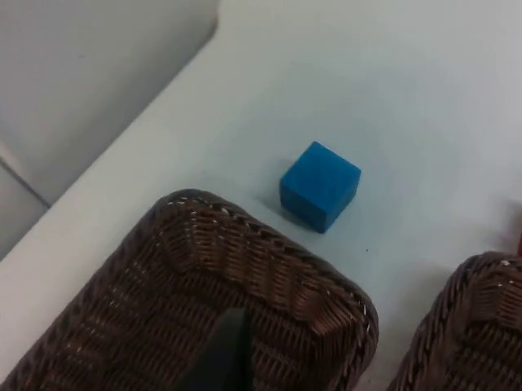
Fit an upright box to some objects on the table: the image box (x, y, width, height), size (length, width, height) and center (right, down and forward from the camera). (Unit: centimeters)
blue cube: [280, 142, 81, 91]; [5.3, 5.3, 5.0]; [5.1, -0.2, 43.3] cm

